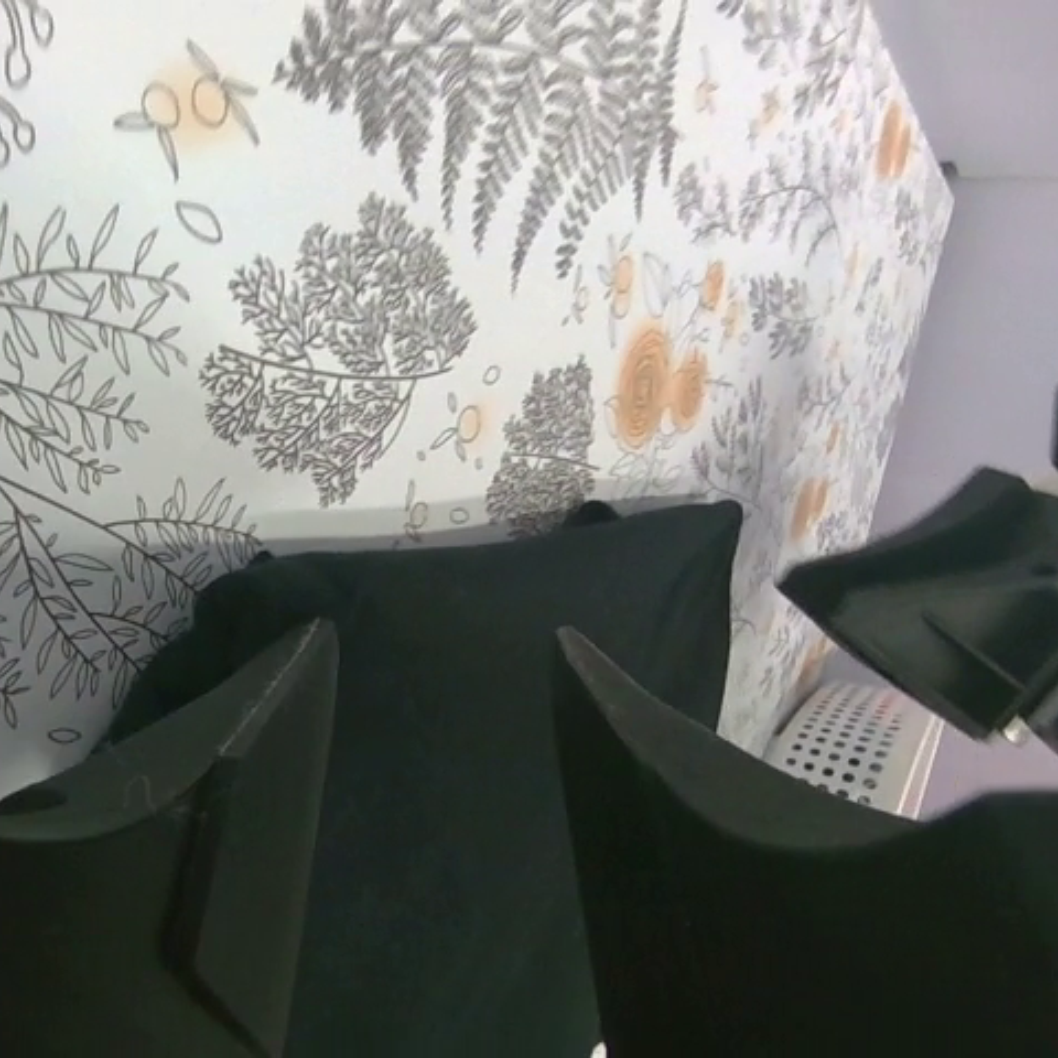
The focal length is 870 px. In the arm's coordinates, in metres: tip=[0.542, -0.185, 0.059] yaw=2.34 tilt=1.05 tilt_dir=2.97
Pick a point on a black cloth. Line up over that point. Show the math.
Black cloth: at (444, 926)
Where the gripper would land: (316, 603)
Error right in the image ≈ 0.033 m
Error up in the image ≈ -0.100 m
Image right, in the arm's axes = (cos(yaw), sin(yaw)) = (cos(2.34), sin(2.34)) = (-0.696, 0.718)
Image up, in the arm's axes = (-sin(yaw), cos(yaw)) = (-0.718, -0.696)
Move = error right × image right + error up × image up = 0.033 × (-0.696, 0.718) + (-0.100) × (-0.718, -0.696) = (0.049, 0.093) m
Target = tip + move = (0.542, -0.185) + (0.049, 0.093) = (0.591, -0.092) m
Length of the move = √(0.049² + 0.093²) = 0.105 m
Lined up to begin with (within 0.02 m)? 0.105 ≥ 0.02, so no
